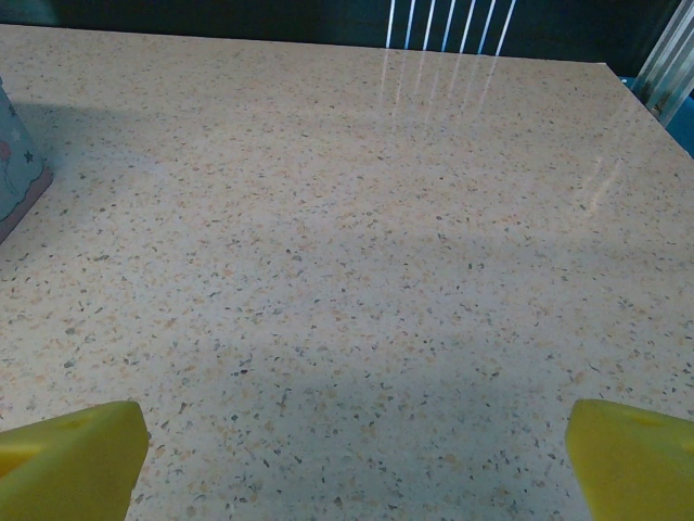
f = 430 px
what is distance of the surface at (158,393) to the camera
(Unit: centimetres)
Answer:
Its depth is about 17.5 cm.
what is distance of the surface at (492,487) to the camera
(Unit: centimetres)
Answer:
Its depth is about 16.0 cm.
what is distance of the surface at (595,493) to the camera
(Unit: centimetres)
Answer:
Its depth is about 8.5 cm.
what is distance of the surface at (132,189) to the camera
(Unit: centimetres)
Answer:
Its depth is about 25.5 cm.
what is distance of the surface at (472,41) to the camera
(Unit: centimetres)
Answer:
Its depth is about 41.6 cm.
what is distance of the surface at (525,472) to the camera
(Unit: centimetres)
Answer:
Its depth is about 16.5 cm.
